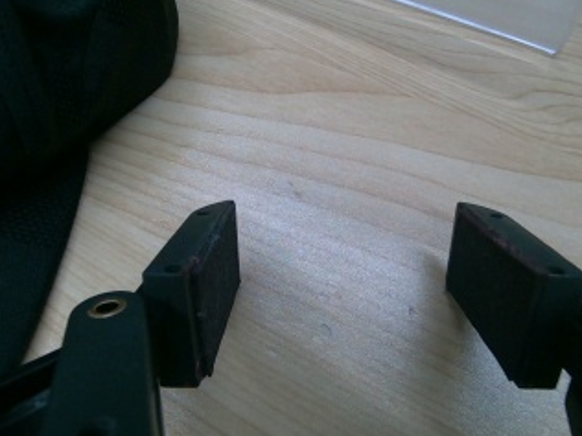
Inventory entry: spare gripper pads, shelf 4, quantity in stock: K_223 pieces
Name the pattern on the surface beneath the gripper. Pale wood grain
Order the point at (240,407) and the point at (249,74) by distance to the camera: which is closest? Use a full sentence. Between the point at (240,407) and the point at (249,74), the one that comes first in depth is the point at (240,407).
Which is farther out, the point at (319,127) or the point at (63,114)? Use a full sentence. Out of the point at (319,127) and the point at (63,114), the one further from the camera is the point at (319,127).
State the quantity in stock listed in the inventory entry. The quantity in stock is K_223 pieces.
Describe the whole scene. Two dark gripper jaws are held open above a light wood-grain surface, with nothing between them. Black fabric lies along the left side, and the corner of a clear, flat piece shows at the top right.
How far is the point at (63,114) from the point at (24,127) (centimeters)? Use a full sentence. The real-world distance between the point at (63,114) and the point at (24,127) is approximately 1.3 cm.
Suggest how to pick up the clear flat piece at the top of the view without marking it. Hold it gently by its edges.
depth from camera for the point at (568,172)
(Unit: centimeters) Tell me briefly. The point at (568,172) is at a depth of 12.9 cm.
